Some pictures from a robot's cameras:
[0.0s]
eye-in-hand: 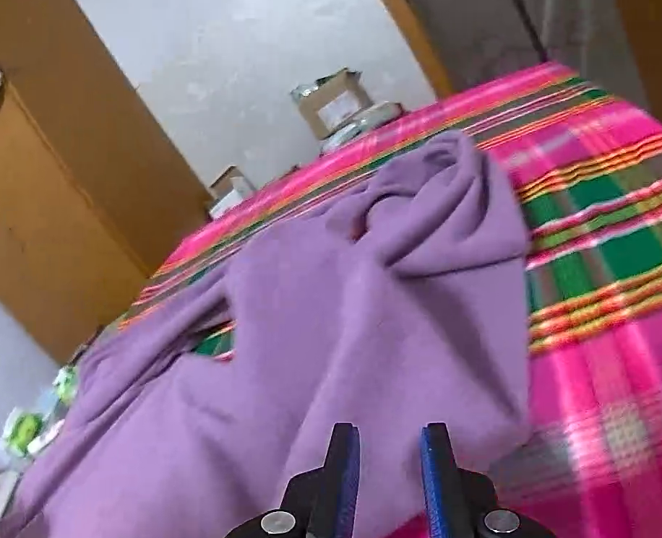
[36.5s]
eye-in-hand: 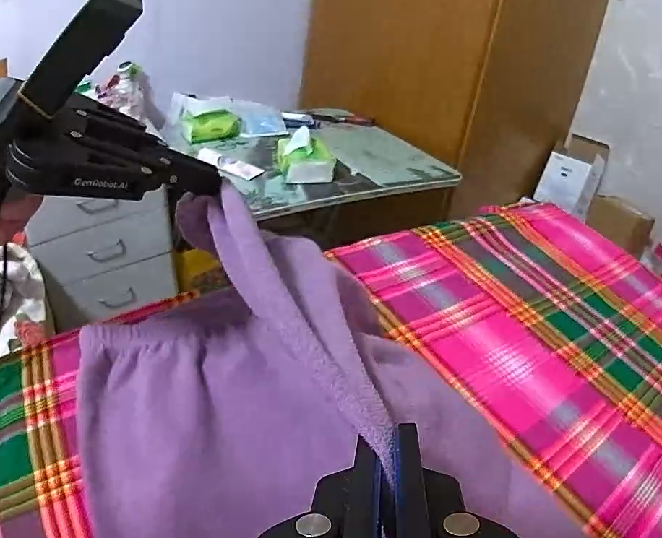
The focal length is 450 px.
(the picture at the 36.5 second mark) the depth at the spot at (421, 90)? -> 1.141 m from the camera.
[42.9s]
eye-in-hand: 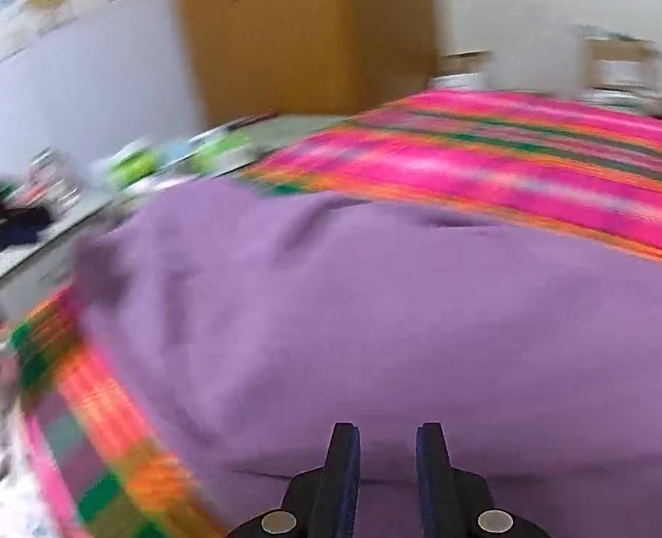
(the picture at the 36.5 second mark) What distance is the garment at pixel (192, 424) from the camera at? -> About 0.264 m.
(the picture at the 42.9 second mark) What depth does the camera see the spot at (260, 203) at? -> Roughly 0.349 m.
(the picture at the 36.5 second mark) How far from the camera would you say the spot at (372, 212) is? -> 1.496 m or so.
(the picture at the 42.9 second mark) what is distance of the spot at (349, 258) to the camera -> Looks like 0.237 m.
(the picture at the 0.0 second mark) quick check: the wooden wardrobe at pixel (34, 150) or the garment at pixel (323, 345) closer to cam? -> The garment sits closer.
